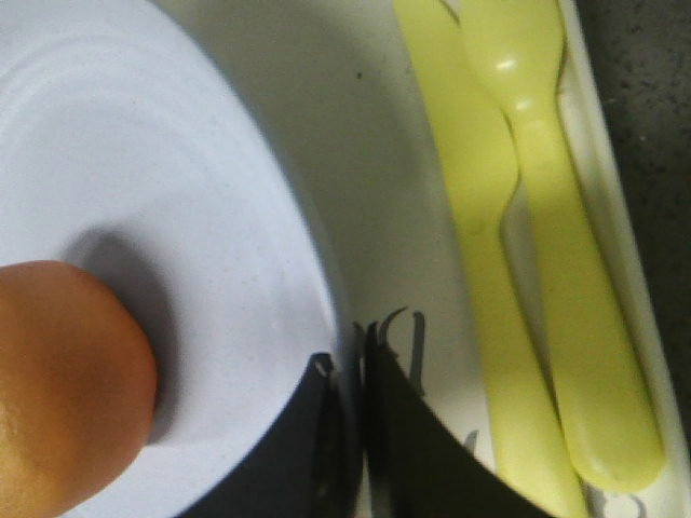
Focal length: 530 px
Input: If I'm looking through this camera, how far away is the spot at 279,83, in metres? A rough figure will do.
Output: 0.19 metres from the camera.
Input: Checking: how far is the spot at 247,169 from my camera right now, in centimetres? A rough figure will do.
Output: Roughly 13 centimetres from the viewpoint.
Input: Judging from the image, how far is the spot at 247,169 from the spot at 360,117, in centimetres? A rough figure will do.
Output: I'd say 6 centimetres.
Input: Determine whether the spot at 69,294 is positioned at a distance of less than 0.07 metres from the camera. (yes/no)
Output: no
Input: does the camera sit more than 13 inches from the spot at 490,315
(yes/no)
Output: no
